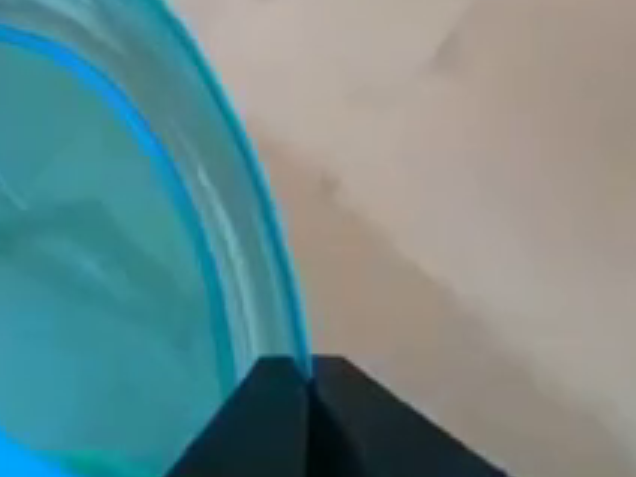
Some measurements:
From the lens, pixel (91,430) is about 14.1 cm away.
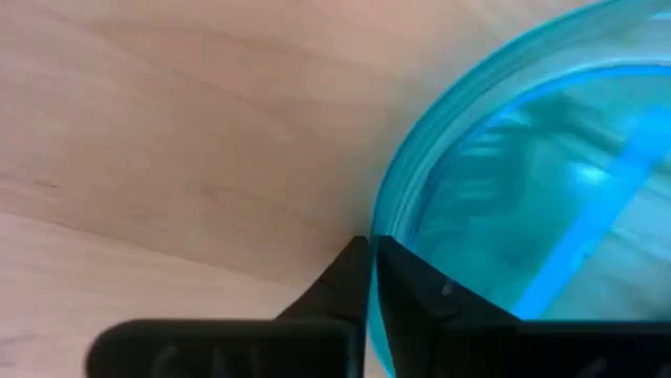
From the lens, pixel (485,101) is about 10.9 cm away.
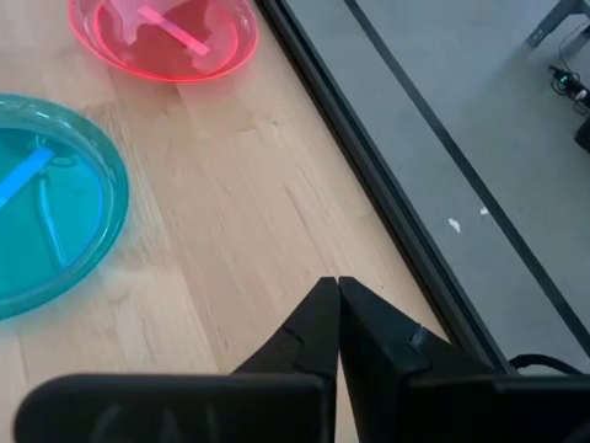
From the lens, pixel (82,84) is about 30.9 cm away.
